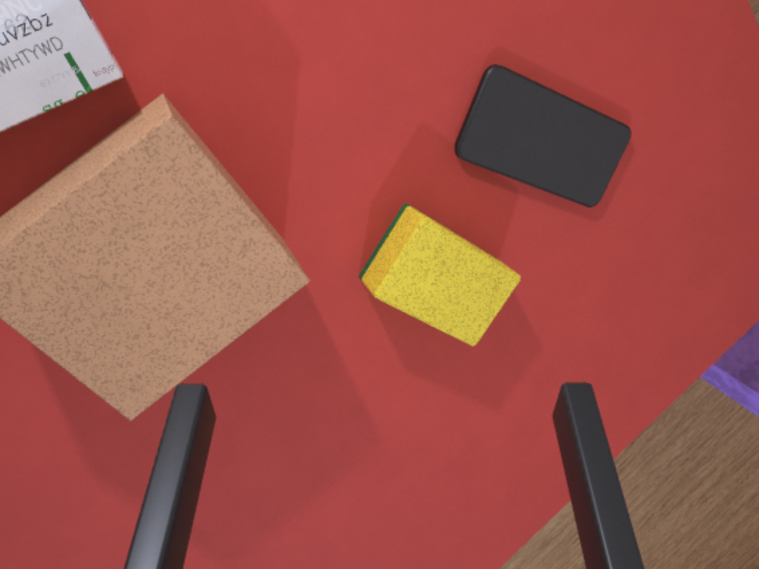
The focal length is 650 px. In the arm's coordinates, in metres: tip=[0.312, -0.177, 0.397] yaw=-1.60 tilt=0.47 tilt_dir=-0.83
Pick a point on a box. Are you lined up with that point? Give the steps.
Box: pixel (134, 261)
Spot straight below the gripper: (204, 117)
Offset right in the image: about -0.053 m
Offset up in the image: about -0.060 m
Image right, in the arm's axes = (cos(yaw), sin(yaw)) = (cos(-1.60), sin(-1.60)) = (-0.029, -1.000)
Image up, in the arm's axes = (-sin(yaw), cos(yaw)) = (1.000, -0.029)
Move = offset right * image right + offset up * image up = -0.053 * (-0.029, -1.000) + (-0.060) * (1.000, -0.029) = (-0.058, 0.055) m
Target = tip + move = (0.312, -0.177) + (-0.058, 0.055) = (0.254, -0.122) m
Distance to move = sqrt((-0.058)^2 + 0.055^2) = 0.080 m
Lined up (within 0.02 m)? 0.080 >= 0.02, so no
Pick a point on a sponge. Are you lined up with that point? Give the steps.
Sponge: pixel (438, 276)
Spot straight below the gripper: (204, 117)
Offset right in the image: about 0.147 m
Offset up in the image: about -0.115 m
Image right, in the arm's axes = (cos(yaw), sin(yaw)) = (cos(-1.60), sin(-1.60)) = (-0.029, -1.000)
Image up, in the arm's axes = (-sin(yaw), cos(yaw)) = (1.000, -0.029)
Move = offset right * image right + offset up * image up = 0.147 * (-0.029, -1.000) + (-0.115) * (1.000, -0.029) = (-0.119, -0.144) m
Target = tip + move = (0.312, -0.177) + (-0.119, -0.144) = (0.193, -0.321) m
Distance to move = sqrt((-0.119)^2 + (-0.144)^2) = 0.187 m
Lined up (within 0.02 m)? 0.187 >= 0.02, so no
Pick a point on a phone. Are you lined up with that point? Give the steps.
Phone: pixel (541, 137)
Spot straight below the gripper: (204, 117)
Offset right in the image: about 0.243 m
Offset up in the image: about -0.027 m
Image right, in the arm's axes = (cos(yaw), sin(yaw)) = (cos(-1.60), sin(-1.60)) = (-0.029, -1.000)
Image up, in the arm's axes = (-sin(yaw), cos(yaw)) = (1.000, -0.029)
Move = offset right * image right + offset up * image up = 0.243 * (-0.029, -1.000) + (-0.027) * (1.000, -0.029) = (-0.034, -0.242) m
Target = tip + move = (0.312, -0.177) + (-0.034, -0.242) = (0.278, -0.419) m
Distance to move = sqrt((-0.034)^2 + (-0.242)^2) = 0.244 m
Lined up (within 0.02 m)? 0.244 >= 0.02, so no
